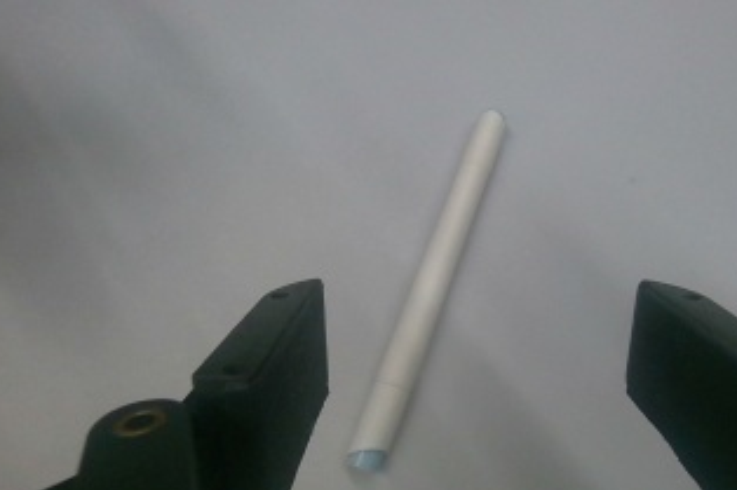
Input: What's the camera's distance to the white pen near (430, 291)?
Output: approximately 18.4 cm
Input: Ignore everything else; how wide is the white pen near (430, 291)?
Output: approximately 1.4 cm
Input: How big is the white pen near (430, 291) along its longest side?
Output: approximately 14.8 cm
